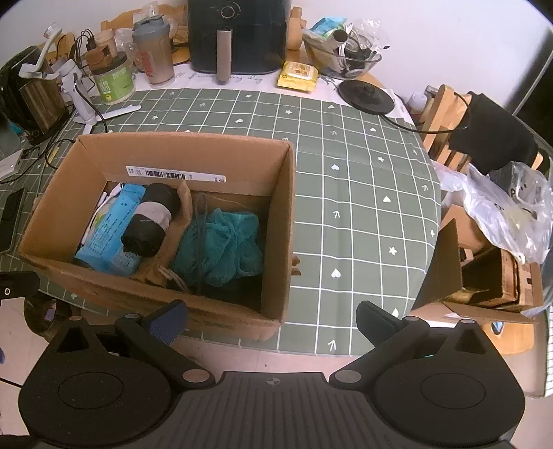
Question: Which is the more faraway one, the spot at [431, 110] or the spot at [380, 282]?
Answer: The spot at [431, 110].

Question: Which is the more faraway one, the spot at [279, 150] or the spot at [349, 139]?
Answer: The spot at [349, 139].

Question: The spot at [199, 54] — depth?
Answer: Approx. 51.2 centimeters.

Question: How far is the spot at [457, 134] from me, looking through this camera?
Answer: Approx. 50.2 centimeters.

